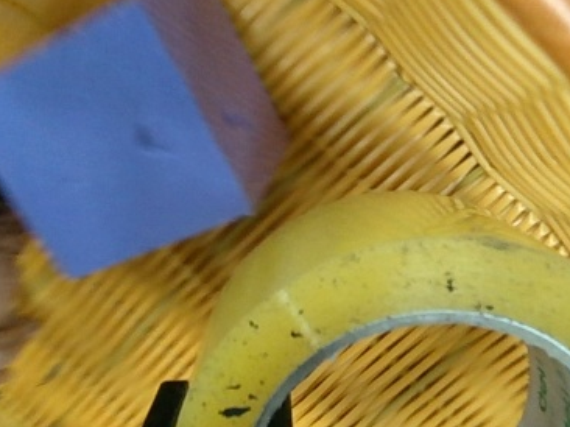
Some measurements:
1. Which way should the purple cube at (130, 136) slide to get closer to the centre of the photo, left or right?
right
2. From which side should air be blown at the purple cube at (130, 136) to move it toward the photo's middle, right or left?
left
